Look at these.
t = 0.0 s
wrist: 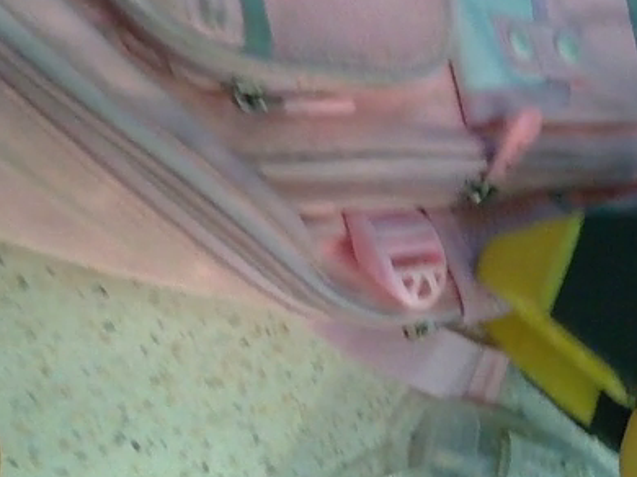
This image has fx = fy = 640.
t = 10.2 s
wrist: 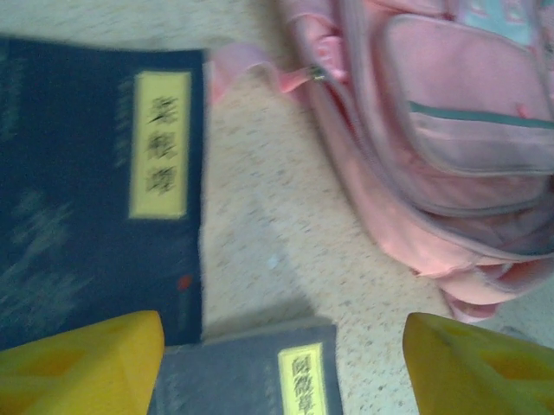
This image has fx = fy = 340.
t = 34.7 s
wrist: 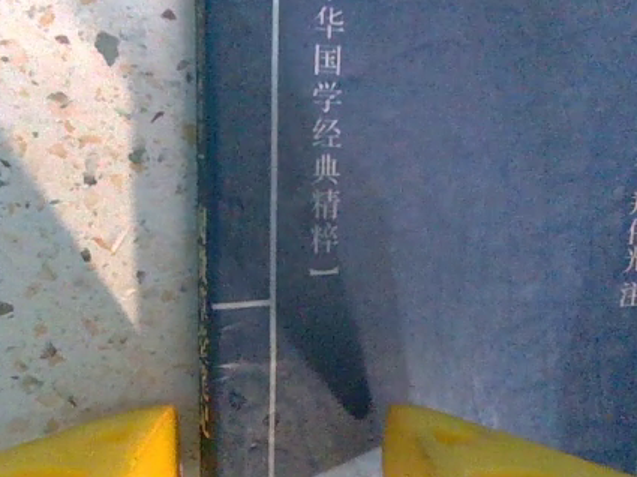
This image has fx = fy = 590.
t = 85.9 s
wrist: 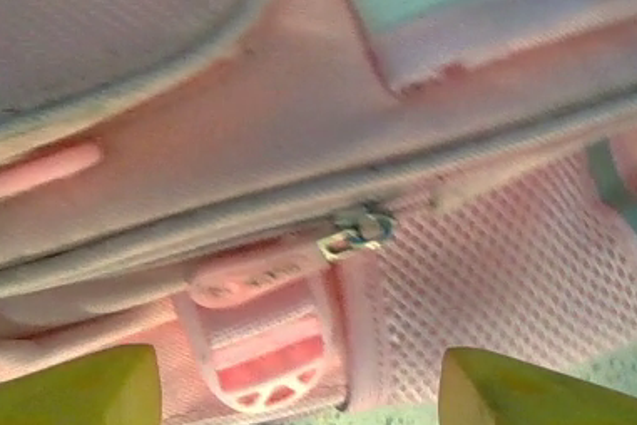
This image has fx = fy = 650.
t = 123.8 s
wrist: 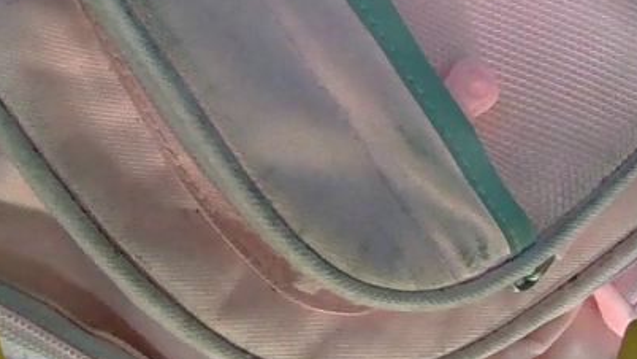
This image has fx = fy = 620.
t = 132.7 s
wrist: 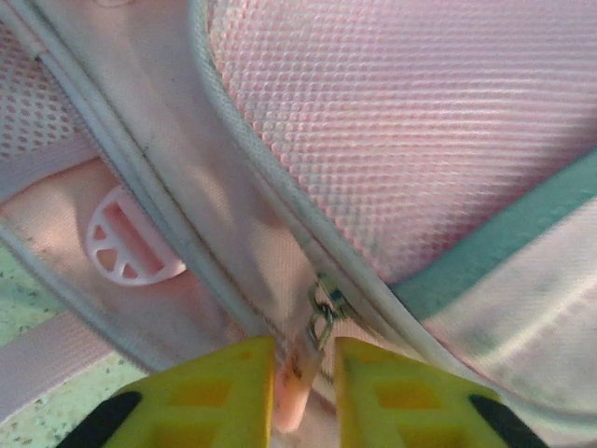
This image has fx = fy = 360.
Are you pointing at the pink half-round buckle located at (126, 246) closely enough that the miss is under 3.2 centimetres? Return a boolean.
False
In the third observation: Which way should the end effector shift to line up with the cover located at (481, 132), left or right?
Right.
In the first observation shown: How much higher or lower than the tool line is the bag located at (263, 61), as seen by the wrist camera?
Up 3.0 centimetres.
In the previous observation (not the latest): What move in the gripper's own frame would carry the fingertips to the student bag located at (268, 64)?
Left 0.8 centimetres, up 2.5 centimetres and forward 5.4 centimetres.
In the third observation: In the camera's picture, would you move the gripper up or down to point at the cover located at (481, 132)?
Up.
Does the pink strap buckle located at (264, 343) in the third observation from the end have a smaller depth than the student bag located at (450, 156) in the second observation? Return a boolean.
True
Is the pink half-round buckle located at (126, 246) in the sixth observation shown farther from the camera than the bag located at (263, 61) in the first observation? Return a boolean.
False
